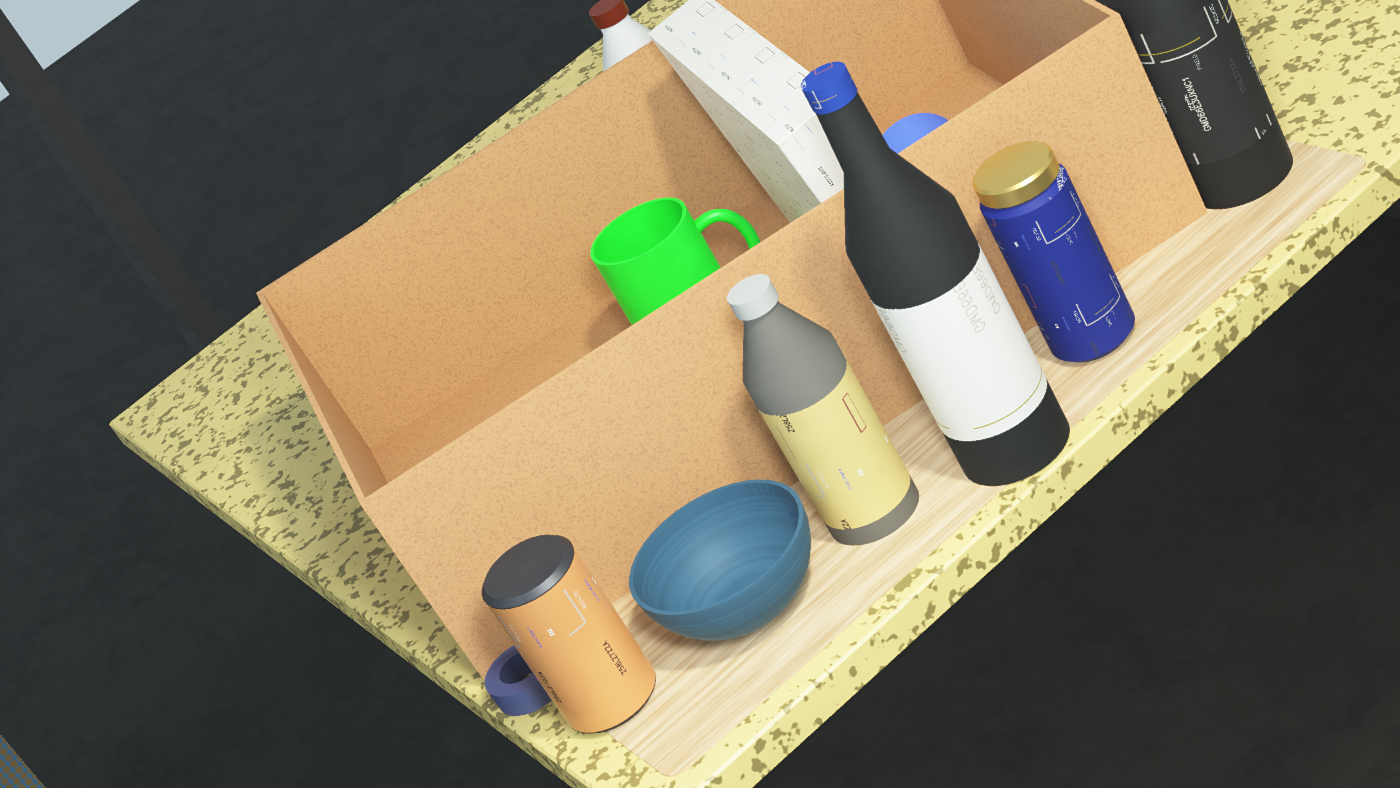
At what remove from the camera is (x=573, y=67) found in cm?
253.4

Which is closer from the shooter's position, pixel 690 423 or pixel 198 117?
pixel 690 423

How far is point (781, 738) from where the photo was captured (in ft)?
5.211

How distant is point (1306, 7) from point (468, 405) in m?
0.728

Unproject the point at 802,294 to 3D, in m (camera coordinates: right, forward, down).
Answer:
(0.069, 1.719, -0.067)

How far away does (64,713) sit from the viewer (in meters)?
3.638

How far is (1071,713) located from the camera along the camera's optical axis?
2.659 metres

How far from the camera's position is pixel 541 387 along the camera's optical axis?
168.3cm

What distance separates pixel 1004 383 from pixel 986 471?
6.9 centimetres

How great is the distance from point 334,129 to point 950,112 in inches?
117.60

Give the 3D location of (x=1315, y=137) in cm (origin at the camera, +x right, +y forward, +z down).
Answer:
(43.5, 181.2, -18.1)

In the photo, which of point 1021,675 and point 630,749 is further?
point 1021,675

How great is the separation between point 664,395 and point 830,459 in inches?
5.36

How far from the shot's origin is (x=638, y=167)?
6.822 ft

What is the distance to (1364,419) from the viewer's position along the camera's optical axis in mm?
2811

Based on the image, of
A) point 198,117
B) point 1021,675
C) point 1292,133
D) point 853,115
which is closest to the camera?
point 853,115

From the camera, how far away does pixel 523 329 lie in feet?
6.895

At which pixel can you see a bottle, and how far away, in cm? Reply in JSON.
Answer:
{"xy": [938, 298], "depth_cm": 158.0}

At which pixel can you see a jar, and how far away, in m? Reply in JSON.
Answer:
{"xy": [1053, 252], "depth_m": 1.669}
